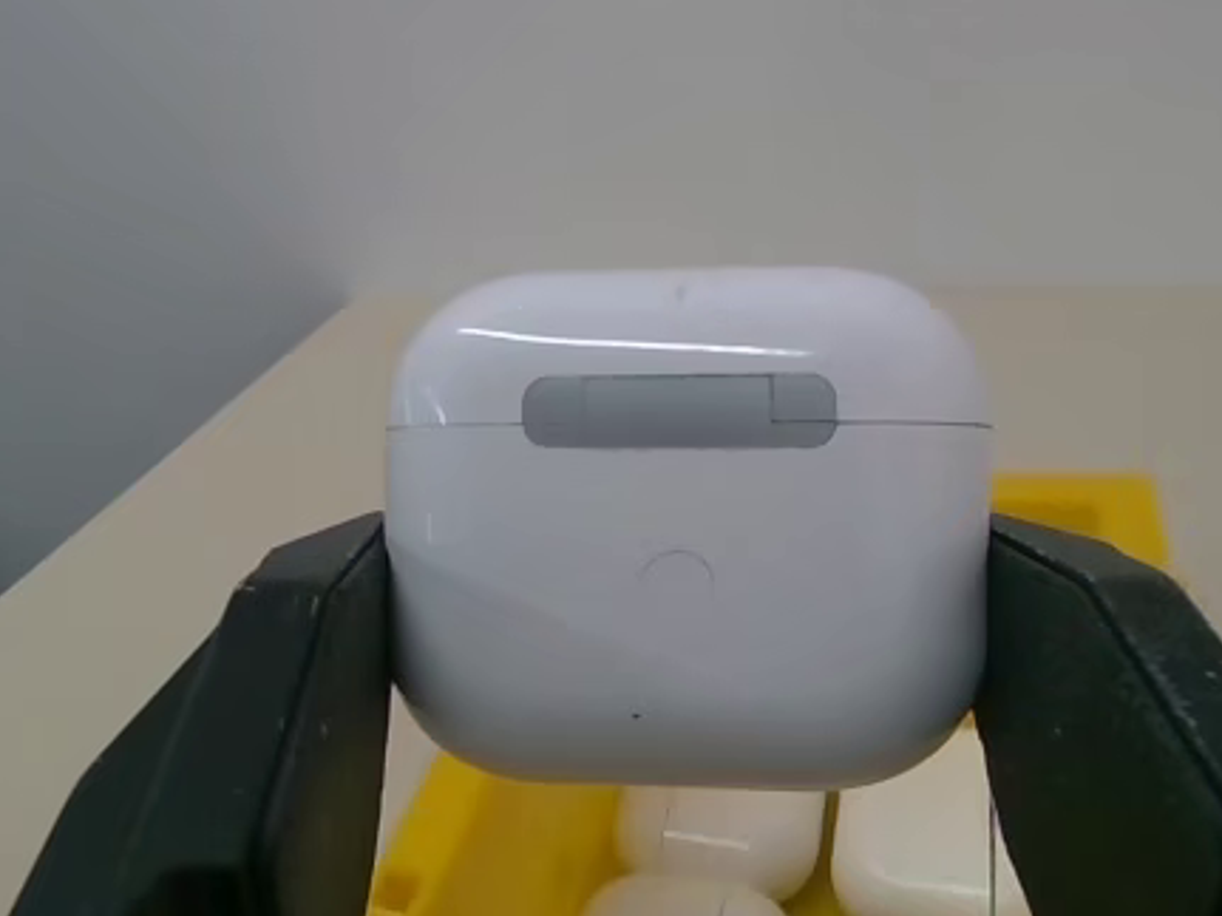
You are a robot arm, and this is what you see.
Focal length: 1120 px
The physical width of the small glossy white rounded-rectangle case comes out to 4.8 centimetres.
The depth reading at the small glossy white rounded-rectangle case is 8.6 centimetres.
